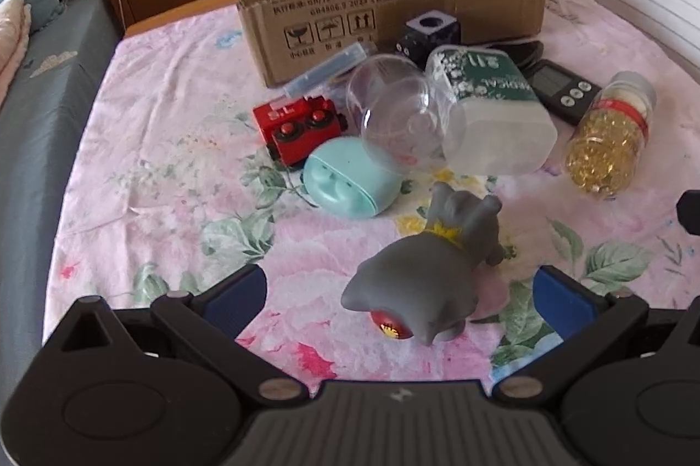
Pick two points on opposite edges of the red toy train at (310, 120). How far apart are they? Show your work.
Actual size ≈ 5.0 cm
Endpoints: (264, 141), (335, 110)
Size in the image = √((335 − 264)² + (141 − 110)²) = 77 px
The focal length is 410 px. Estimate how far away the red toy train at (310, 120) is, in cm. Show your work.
Distance from the camera = focal length × actual size / size in the image = 410 × 5.0 / 77 = 26.6 cm
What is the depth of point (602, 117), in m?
0.222
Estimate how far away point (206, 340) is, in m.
0.072
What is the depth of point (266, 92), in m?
0.321
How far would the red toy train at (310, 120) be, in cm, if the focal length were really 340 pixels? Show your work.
Distance from the camera = focal length × actual size / size in the image = 340 × 5.0 / 77 = 22.1 cm
